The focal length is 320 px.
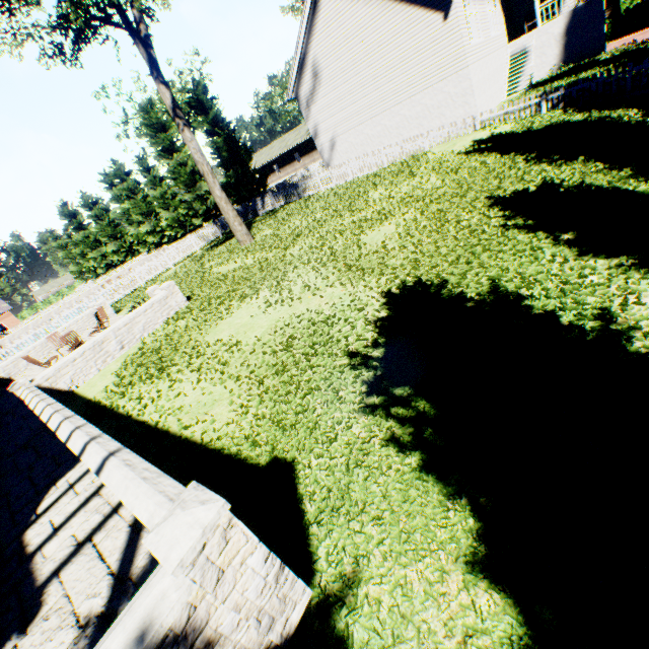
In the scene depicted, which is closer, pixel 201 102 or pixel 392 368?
pixel 392 368

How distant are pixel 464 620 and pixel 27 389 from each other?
1031cm

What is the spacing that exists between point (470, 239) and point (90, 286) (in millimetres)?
51291

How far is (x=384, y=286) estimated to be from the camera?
715cm

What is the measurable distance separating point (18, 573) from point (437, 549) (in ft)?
16.3

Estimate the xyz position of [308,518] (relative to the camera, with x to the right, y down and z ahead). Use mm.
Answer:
(-171, 2116, 3535)

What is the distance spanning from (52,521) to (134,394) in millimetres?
3185

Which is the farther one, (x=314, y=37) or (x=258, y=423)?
(x=314, y=37)

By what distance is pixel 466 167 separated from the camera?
11.6 metres

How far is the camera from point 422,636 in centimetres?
253

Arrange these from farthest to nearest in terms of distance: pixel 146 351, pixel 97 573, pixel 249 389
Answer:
pixel 146 351, pixel 249 389, pixel 97 573

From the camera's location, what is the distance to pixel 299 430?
460 cm

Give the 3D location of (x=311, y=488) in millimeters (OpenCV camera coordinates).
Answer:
(-151, 1956, 3875)

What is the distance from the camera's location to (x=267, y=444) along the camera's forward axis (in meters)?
4.58

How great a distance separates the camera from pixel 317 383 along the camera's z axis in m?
5.32

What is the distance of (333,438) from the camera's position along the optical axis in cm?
433

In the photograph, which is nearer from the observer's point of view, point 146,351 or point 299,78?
point 146,351

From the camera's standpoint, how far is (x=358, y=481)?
146 inches

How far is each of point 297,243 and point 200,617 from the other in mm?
11778

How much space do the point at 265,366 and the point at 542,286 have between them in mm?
5084

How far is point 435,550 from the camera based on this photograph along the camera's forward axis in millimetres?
2971

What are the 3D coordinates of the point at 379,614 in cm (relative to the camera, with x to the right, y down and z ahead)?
(46, 242, 271)

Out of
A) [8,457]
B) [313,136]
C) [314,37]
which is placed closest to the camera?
[8,457]
